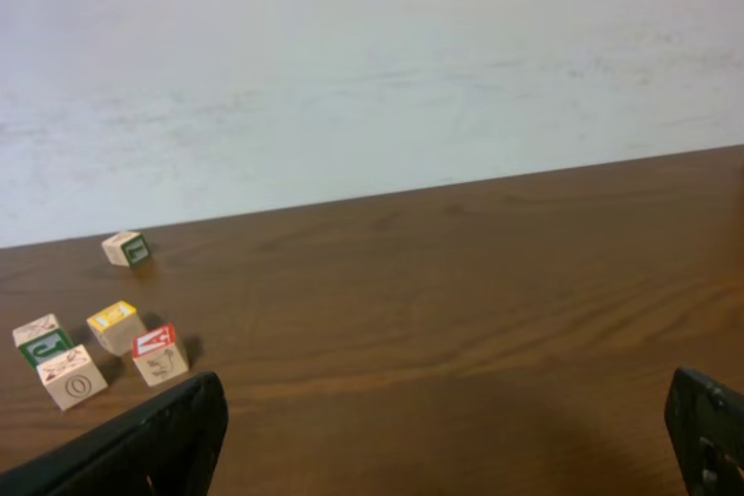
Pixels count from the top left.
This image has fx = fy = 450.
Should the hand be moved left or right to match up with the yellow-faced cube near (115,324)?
The answer is left.
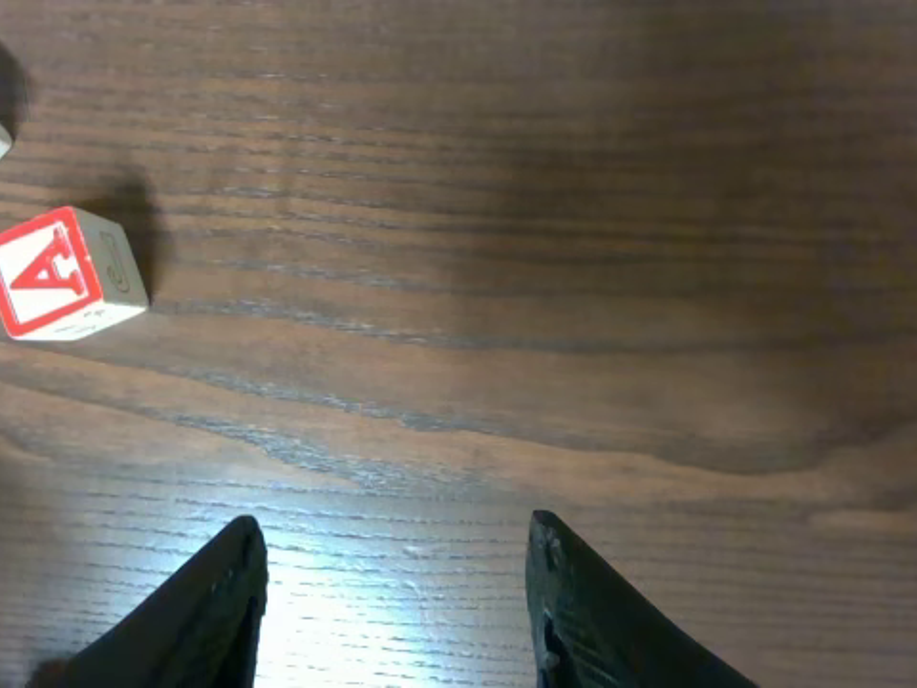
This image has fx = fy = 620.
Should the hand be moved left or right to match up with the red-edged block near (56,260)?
The answer is left.
